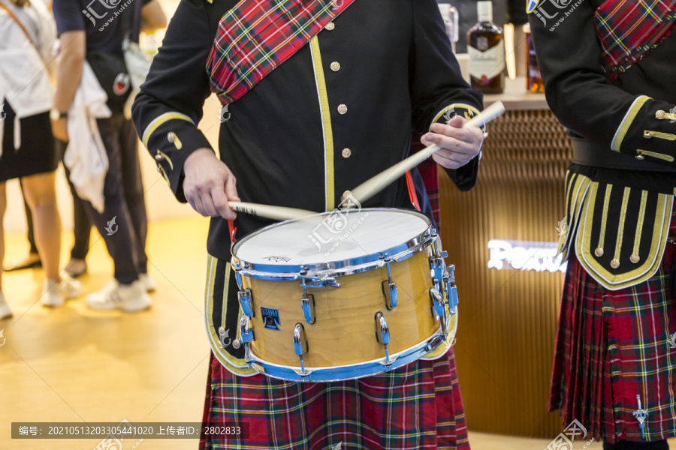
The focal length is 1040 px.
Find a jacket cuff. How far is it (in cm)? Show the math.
Position in the image: (173, 146)
Opposite edges: (170, 112), (179, 201)
Span in the image = sqrt((179 - 170)**2 + (201 - 112)**2) = 89 px
Actual span ~ 17.2 cm
Distance = focal length * actual span / span in the image = 1040 * 17.2 / 89 = 201.0 cm
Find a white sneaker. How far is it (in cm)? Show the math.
Position in the image: (120, 298)
Opposite edges: (87, 299), (149, 296)
Span in the image = sqrt((149 - 87)**2 + (299 - 296)**2) = 62 px
Actual span ~ 27.1 cm
Distance = focal length * actual span / span in the image = 1040 * 27.1 / 62 = 454.6 cm
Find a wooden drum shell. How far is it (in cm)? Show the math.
Position in the image: (345, 315)
Opposite edges: (254, 331), (431, 300)
Span in the image = sqrt((431 - 254)**2 + (331 - 300)**2) = 180 px
Actual span ~ 31.2 cm
Distance = focal length * actual span / span in the image = 1040 * 31.2 / 180 = 180.3 cm
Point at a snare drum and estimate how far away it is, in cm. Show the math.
Position in the image: (342, 294)
Opposite edges: (241, 307), (453, 280)
Span in the image = sqrt((453 - 241)**2 + (307 - 280)**2) = 214 px
Actual span ~ 37.2 cm
Distance = focal length * actual span / span in the image = 1040 * 37.2 / 214 = 180.8 cm
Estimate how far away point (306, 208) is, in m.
1.985
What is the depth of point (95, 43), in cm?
413.8
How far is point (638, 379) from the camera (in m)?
2.126
